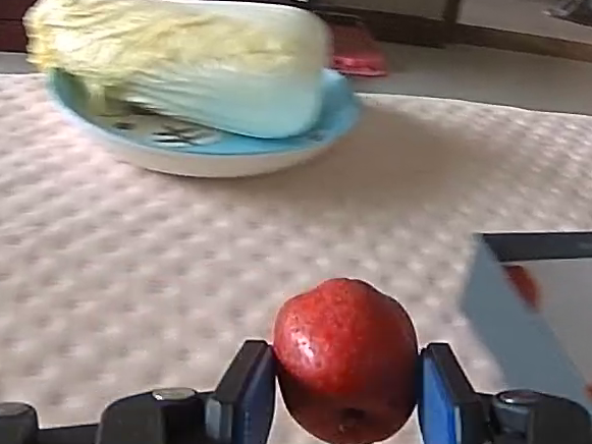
What distance separates the red fruit at (346, 346) from the camera? No need to be exact. That's 145 millimetres.
How far is the cabbage at (233, 66) from where the picture was taken? No need to be exact. Around 445 millimetres.
gripper aperture needed for the cabbage at (233, 66)? No need to be exact. Just about 72 millimetres.
